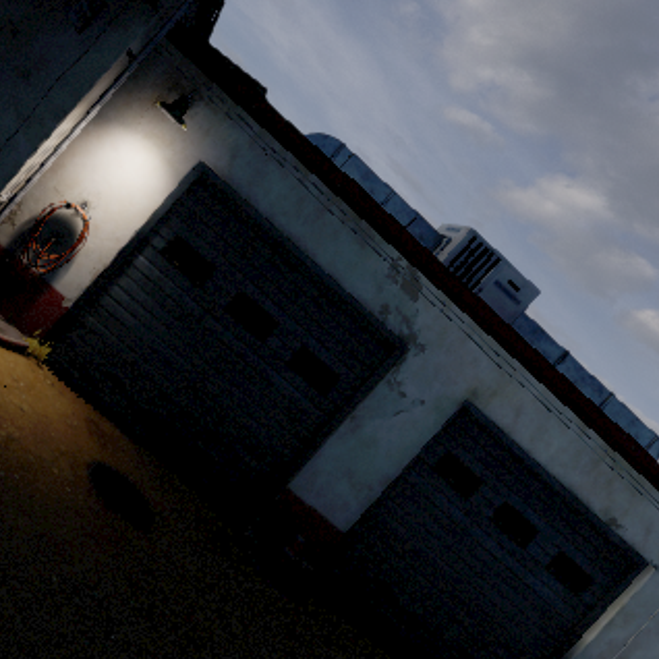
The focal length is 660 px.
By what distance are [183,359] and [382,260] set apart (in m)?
2.82

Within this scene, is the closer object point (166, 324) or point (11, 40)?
point (11, 40)

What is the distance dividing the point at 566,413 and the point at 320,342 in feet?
11.1

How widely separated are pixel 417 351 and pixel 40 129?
17.6ft

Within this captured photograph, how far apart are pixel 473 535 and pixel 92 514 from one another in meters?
5.62

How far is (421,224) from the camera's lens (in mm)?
9923

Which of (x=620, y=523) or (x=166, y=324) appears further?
(x=620, y=523)

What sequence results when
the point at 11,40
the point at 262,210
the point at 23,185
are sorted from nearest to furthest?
the point at 11,40
the point at 23,185
the point at 262,210

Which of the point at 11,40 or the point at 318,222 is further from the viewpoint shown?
the point at 318,222

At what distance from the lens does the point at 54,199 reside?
7.41 m

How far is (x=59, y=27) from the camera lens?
20.3ft

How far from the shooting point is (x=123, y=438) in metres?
8.21

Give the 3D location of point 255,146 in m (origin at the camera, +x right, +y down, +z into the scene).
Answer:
(-0.90, -2.26, 7.87)

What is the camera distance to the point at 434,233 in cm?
999

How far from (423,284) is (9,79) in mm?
5526

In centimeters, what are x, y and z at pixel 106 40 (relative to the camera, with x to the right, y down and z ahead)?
(-233, -305, 635)

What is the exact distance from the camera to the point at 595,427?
975 centimetres

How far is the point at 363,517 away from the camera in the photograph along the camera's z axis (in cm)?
950

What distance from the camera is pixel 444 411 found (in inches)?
364

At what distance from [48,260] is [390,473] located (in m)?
5.16

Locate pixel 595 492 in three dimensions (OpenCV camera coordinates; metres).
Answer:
(3.38, 2.04, 10.03)

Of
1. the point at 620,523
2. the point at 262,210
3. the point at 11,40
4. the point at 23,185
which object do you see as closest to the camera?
the point at 11,40

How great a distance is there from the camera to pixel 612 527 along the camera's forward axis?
33.5 ft
